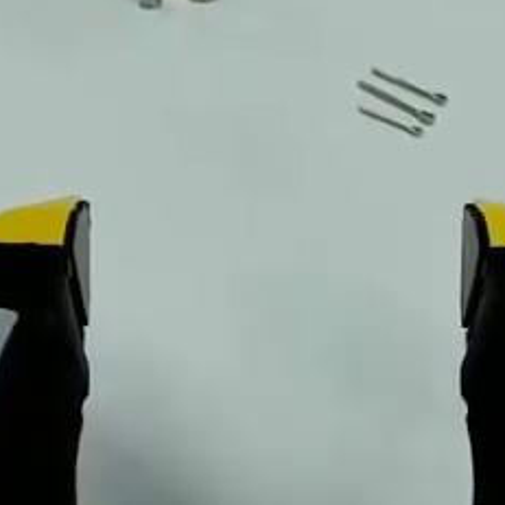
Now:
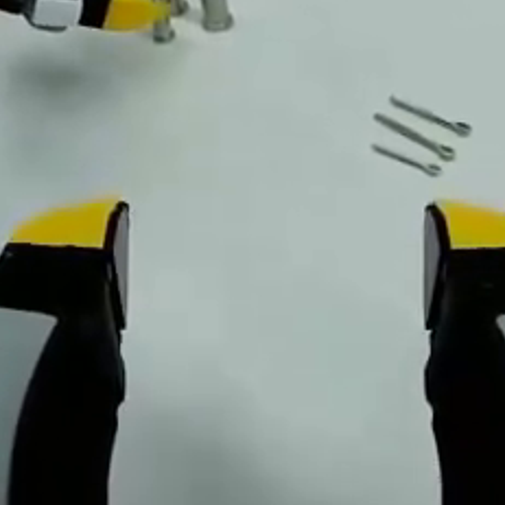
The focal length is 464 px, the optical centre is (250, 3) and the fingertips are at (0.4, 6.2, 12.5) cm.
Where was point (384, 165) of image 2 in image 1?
[367, 126]
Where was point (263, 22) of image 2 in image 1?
out of view
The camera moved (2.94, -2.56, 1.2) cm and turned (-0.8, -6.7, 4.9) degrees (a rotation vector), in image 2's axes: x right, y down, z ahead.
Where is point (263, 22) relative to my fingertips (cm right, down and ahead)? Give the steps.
Same point in image 1: out of view, so can't triangulate
Estimated depth ≈ 35.7 cm
Right of the camera = (x - centre x) * depth / focal length = (263 - 250) * 35.7 / 464 = 1.0 cm
Down from the camera = (y - centre y) * depth / focal length = (22 - 3) * 35.7 / 464 = 1.5 cm
From the fingertips = (right, down, depth) - fingertips = (1.0, 1.5, 35.7) - (0.4, 6.2, 12.5) = (0.6, -4.7, 23.2) cm
Between the fingers? no
